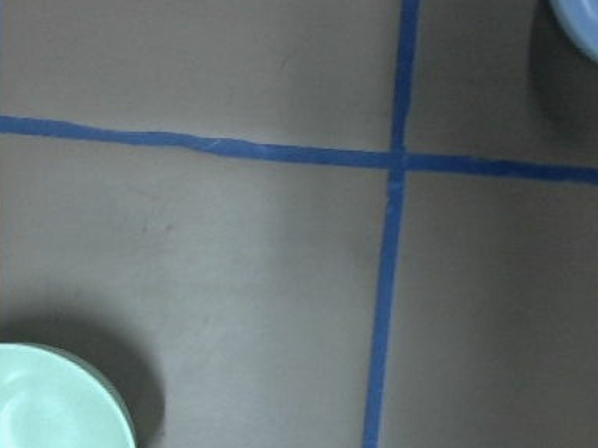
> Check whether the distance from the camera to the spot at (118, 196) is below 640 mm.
yes
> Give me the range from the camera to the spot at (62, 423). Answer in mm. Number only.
434
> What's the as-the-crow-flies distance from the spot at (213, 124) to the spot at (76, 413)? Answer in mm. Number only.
194
